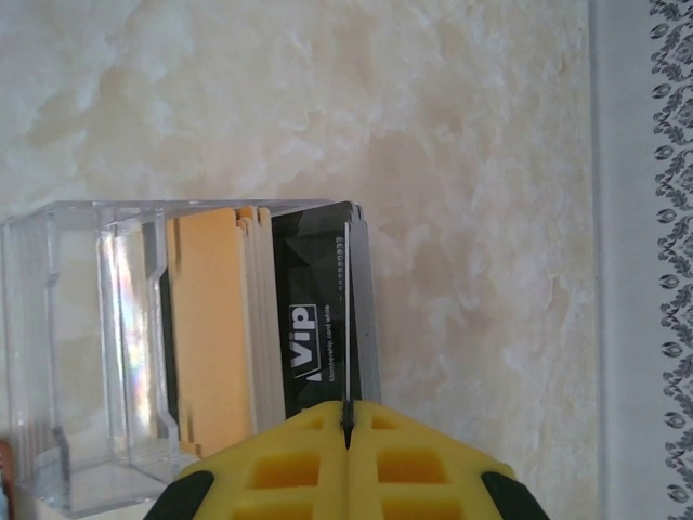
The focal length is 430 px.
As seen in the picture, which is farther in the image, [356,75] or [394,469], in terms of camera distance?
[356,75]

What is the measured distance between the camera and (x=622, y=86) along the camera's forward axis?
417mm

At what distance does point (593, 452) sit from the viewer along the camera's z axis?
1.201 ft

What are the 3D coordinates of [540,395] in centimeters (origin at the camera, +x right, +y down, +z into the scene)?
(15.4, 10.4, 33.5)

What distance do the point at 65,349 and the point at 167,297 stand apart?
52 millimetres

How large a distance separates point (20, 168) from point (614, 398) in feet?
1.548

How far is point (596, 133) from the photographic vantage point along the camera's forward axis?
41.1 centimetres

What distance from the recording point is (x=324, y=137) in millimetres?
248

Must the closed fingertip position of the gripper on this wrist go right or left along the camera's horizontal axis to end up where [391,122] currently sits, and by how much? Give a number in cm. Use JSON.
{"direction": "right", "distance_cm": 2.8}

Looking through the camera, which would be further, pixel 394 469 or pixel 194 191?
pixel 194 191

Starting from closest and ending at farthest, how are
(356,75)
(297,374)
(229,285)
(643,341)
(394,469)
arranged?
1. (394,469)
2. (229,285)
3. (297,374)
4. (356,75)
5. (643,341)

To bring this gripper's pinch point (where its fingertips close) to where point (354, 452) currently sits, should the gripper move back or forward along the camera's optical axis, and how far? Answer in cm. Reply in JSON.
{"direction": "back", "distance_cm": 2.4}

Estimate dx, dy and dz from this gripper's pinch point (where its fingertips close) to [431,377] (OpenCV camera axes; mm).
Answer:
(54, 38, 183)

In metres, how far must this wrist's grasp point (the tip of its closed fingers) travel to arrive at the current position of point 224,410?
0.073

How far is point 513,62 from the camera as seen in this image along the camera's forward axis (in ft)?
1.142

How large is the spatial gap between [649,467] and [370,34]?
42.4cm

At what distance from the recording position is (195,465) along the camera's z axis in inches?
2.63

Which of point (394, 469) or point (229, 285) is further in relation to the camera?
point (229, 285)

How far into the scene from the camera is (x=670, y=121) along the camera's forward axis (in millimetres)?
384

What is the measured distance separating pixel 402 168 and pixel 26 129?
19.7cm

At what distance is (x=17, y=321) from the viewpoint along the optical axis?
0.166 m

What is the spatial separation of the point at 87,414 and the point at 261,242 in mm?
107

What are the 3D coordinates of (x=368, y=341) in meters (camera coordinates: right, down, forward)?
(0.008, 0.029, 0.158)

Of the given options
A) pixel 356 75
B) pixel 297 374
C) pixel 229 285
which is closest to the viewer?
pixel 229 285

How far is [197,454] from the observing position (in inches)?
6.16

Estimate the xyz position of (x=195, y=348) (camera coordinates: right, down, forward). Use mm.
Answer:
(-56, 31, 157)

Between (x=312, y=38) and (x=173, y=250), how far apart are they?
0.161 m
